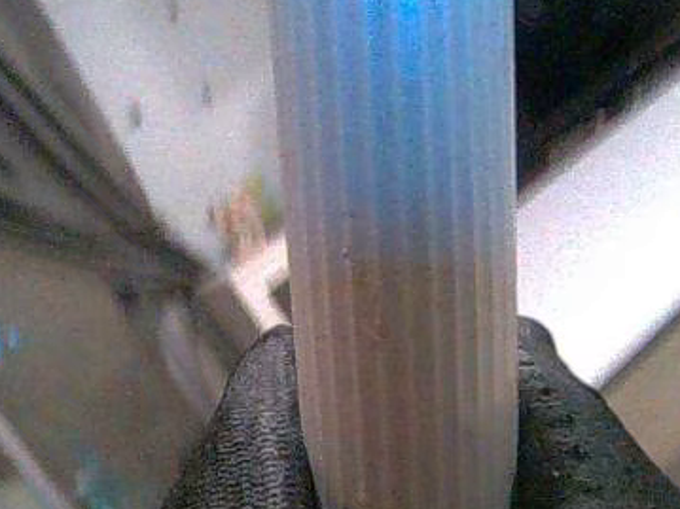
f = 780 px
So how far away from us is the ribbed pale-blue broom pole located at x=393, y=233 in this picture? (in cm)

6.1 cm

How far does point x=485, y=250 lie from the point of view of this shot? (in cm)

6.4 cm

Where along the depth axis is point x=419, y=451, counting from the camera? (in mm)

62 mm

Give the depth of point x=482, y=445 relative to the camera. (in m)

0.064 m

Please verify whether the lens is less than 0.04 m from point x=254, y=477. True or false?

False

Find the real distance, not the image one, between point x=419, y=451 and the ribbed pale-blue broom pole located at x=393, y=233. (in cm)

1.8 cm

